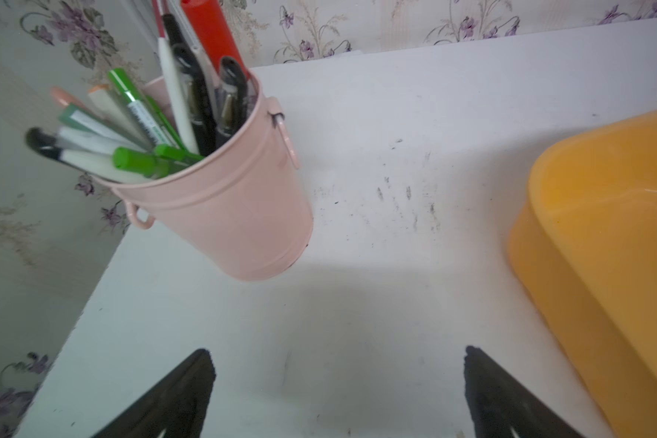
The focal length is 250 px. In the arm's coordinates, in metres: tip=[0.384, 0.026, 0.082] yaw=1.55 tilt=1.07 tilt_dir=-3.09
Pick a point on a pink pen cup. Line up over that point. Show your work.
Pink pen cup: at (237, 215)
Going straight down, the gripper lands at: (359, 376)
Error right in the image ≈ -0.060 m
Error up in the image ≈ 0.071 m
Image right, in the arm's axes = (cos(yaw), sin(yaw)) = (cos(1.55), sin(1.55)) = (0.021, 1.000)
Image up, in the arm's axes = (-sin(yaw), cos(yaw)) = (-1.000, 0.021)
Move = error right × image right + error up × image up = -0.060 × (0.021, 1.000) + 0.071 × (-1.000, 0.021) = (-0.072, -0.059) m
New position = tip + move = (0.384, 0.026) + (-0.072, -0.059) = (0.312, -0.033) m
Distance to move = √((-0.072)² + (-0.059)²) = 0.093 m
Already lined up (within 0.02 m)? 0.093 ≥ 0.02, so no
